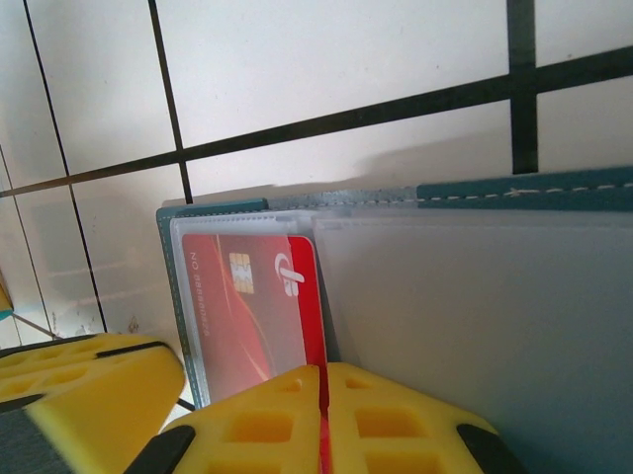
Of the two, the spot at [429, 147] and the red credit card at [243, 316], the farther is the red credit card at [243, 316].
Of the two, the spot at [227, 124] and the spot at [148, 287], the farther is the spot at [148, 287].
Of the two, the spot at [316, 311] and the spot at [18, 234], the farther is the spot at [18, 234].
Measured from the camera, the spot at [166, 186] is 134 mm away.
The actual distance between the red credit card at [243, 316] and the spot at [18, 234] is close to 243 mm.
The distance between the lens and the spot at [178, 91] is 118 mm.
